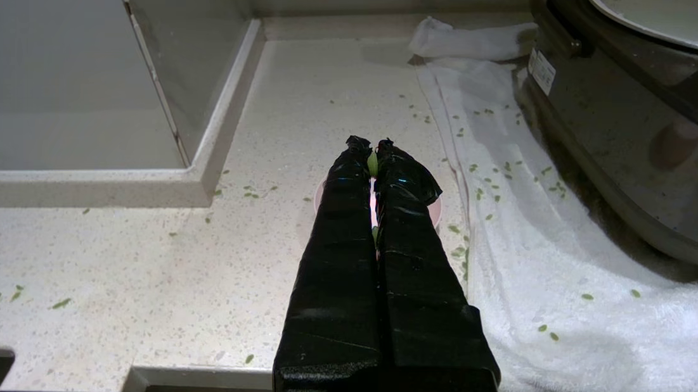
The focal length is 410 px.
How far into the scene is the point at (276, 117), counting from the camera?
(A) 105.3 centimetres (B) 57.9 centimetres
B
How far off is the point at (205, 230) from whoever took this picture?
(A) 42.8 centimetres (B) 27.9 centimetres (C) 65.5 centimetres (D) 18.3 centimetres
A
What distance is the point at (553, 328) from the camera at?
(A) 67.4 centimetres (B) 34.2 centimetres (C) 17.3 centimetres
B
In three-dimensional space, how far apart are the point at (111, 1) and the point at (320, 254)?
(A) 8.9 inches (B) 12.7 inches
B
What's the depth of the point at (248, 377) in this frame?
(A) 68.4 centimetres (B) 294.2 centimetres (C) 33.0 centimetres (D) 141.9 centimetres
C
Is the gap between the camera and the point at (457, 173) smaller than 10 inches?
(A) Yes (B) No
B
